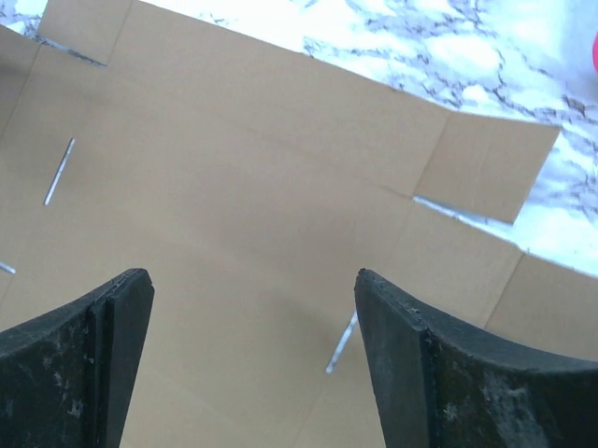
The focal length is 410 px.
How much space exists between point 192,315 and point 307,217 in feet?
0.348

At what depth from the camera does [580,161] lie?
239 mm

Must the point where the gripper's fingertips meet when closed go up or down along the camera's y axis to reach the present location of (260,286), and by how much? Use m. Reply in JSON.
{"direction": "down", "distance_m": 0.022}

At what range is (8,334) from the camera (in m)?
0.082

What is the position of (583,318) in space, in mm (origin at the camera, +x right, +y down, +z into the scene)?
(154, 52, 232)

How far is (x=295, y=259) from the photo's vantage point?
267 millimetres

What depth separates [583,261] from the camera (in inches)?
9.22

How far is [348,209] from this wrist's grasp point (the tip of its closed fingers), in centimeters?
12.8

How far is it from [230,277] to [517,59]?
22.3 cm

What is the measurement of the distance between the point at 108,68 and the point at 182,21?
0.071m

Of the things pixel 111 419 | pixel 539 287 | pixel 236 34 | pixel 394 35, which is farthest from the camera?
pixel 236 34

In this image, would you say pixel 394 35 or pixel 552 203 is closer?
pixel 552 203

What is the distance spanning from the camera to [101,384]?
10.0cm

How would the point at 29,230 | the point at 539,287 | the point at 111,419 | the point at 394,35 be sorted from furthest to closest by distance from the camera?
the point at 29,230
the point at 394,35
the point at 539,287
the point at 111,419

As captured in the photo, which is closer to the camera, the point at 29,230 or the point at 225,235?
the point at 225,235

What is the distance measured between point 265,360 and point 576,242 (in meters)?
0.195

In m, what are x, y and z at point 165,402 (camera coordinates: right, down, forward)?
(-0.094, 0.126, 0.276)

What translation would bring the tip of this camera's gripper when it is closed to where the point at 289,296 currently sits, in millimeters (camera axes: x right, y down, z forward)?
(11, 28, 117)

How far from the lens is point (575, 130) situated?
24.1cm

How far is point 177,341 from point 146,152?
5.55 inches

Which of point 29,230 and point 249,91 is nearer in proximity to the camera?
point 249,91

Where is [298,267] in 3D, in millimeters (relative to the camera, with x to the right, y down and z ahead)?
(-1, 28, 266)

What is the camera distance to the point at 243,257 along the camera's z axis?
27.4 cm

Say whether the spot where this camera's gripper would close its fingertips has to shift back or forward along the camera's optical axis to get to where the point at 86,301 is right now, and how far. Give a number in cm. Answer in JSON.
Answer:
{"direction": "back", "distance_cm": 4.5}

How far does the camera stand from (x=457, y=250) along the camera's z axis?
248mm

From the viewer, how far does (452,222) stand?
0.818ft

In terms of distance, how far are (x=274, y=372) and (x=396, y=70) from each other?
0.691 ft
